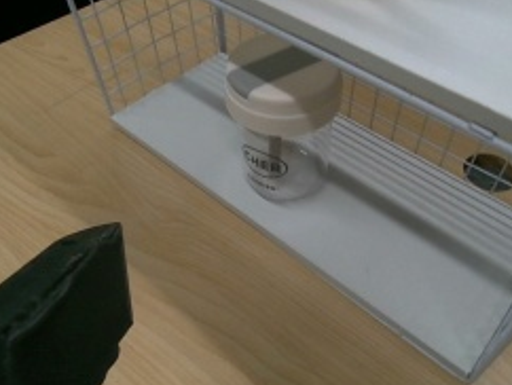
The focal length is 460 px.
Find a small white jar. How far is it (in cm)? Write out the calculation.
Location: (282, 83)
Edge pixels: (233, 118), (333, 118)
Apparent size = 333 − 233 = 100 px
Actual size ≈ 6.7 cm
Depth = focal length × actual size ÷ apparent size = 460 × 6.7 ÷ 100 = 30.8 cm
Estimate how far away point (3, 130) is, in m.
0.461
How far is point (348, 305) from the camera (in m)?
0.345
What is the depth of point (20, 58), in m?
0.538
